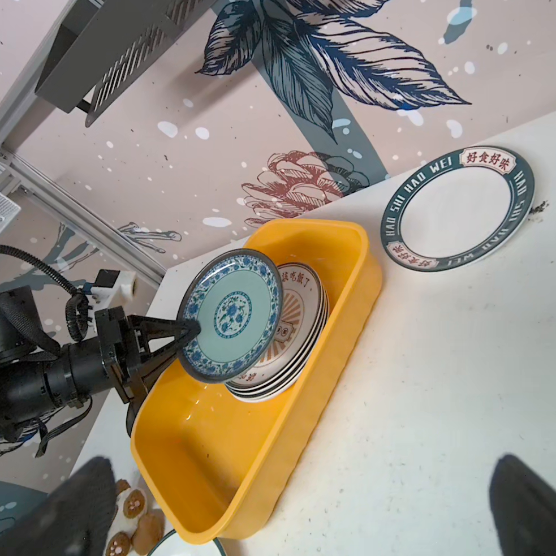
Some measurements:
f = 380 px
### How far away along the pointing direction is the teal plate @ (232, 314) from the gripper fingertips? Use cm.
Around 31.4 centimeters forward.

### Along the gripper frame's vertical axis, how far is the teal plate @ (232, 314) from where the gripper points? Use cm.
It's 17.4 centimeters down in the gripper's frame.

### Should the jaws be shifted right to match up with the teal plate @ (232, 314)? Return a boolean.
false

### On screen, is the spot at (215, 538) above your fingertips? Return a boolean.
False.

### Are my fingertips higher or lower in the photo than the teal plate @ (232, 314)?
The fingertips are lower in the photo.

